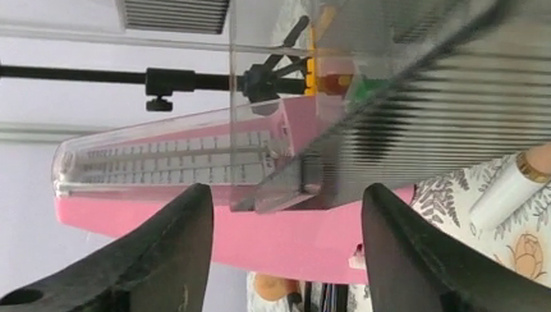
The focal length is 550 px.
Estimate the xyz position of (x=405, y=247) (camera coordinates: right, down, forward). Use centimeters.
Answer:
(2.3, 1.6, 9.8)

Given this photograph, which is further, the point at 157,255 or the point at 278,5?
the point at 278,5

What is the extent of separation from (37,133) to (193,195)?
3.257 feet

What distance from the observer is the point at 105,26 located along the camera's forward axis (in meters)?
0.274

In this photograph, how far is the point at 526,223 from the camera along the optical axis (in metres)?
0.209

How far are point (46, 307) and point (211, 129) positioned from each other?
0.271m

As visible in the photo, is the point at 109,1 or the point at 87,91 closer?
the point at 109,1

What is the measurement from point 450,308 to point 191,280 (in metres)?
0.066

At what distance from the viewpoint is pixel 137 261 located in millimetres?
93

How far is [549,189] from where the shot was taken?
0.642 ft

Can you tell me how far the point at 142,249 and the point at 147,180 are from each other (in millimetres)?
221

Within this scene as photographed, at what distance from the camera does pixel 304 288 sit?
546mm

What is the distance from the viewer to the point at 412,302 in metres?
0.091

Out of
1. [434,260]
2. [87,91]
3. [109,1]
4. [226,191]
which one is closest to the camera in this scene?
[434,260]

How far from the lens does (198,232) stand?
13.2cm

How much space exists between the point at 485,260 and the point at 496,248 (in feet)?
0.488

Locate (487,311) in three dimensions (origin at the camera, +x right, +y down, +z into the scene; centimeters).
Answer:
(2.5, 1.8, 6.4)

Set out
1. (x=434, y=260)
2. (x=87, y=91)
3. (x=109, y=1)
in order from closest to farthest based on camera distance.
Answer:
1. (x=434, y=260)
2. (x=109, y=1)
3. (x=87, y=91)

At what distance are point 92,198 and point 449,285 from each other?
0.866 feet

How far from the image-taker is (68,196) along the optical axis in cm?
31.2

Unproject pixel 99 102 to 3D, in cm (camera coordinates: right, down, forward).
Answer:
(-30.7, -9.3, 96.7)

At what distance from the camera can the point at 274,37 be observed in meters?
0.282
